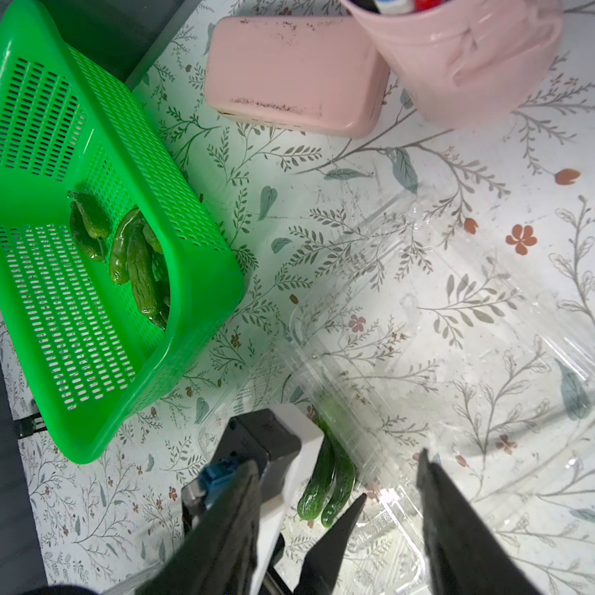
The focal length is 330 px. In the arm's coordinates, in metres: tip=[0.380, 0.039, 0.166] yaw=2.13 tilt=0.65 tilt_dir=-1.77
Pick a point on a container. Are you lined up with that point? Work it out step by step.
Container: pixel (474, 335)
Where the gripper would land if it went straight down: (455, 364)
Gap right in the image ≈ 0.013 m
Gap up in the image ≈ 0.020 m
Image right, in the arm's axes = (cos(yaw), sin(yaw)) = (cos(2.13), sin(2.13)) = (-0.531, 0.848)
Image up, in the arm's axes = (-sin(yaw), cos(yaw)) = (-0.848, -0.531)
Move = gap right × image right + gap up × image up = 0.013 × (-0.531, 0.848) + 0.020 × (-0.848, -0.531) = (-0.024, 0.000) m
New position = tip + move = (0.380, 0.039) + (-0.024, 0.000) = (0.356, 0.039) m
Length of the move = √((-0.024)² + 0.000²) = 0.024 m
Lined up (within 0.02 m)? 0.024 ≥ 0.02, so no
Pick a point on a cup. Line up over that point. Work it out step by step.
Cup: pixel (465, 61)
Where the gripper would land if it went straight down: (455, 364)
Gap right in the image ≈ 0.018 m
Gap up in the image ≈ 0.144 m
Image right, in the arm's axes = (cos(yaw), sin(yaw)) = (cos(2.13), sin(2.13)) = (-0.531, 0.848)
Image up, in the arm's axes = (-sin(yaw), cos(yaw)) = (-0.848, -0.531)
Move = gap right × image right + gap up × image up = 0.018 × (-0.531, 0.848) + 0.144 × (-0.848, -0.531) = (-0.132, -0.061) m
New position = tip + move = (0.380, 0.039) + (-0.132, -0.061) = (0.248, -0.022) m
Length of the move = √((-0.132)² + (-0.061)²) = 0.145 m
Lined up already (within 0.02 m)? 0.145 ≥ 0.02, so no
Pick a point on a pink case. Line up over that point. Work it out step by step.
Pink case: pixel (294, 72)
Where the gripper would land if it went straight down: (455, 364)
Gap right in the image ≈ -0.112 m
Gap up in the image ≈ 0.198 m
Image right, in the arm's axes = (cos(yaw), sin(yaw)) = (cos(2.13), sin(2.13)) = (-0.531, 0.848)
Image up, in the arm's axes = (-sin(yaw), cos(yaw)) = (-0.848, -0.531)
Move = gap right × image right + gap up × image up = -0.112 × (-0.531, 0.848) + 0.198 × (-0.848, -0.531) = (-0.108, -0.200) m
New position = tip + move = (0.380, 0.039) + (-0.108, -0.200) = (0.272, -0.161) m
Length of the move = √((-0.108)² + (-0.200)²) = 0.227 m
Lined up already (within 0.02 m)? 0.227 ≥ 0.02, so no
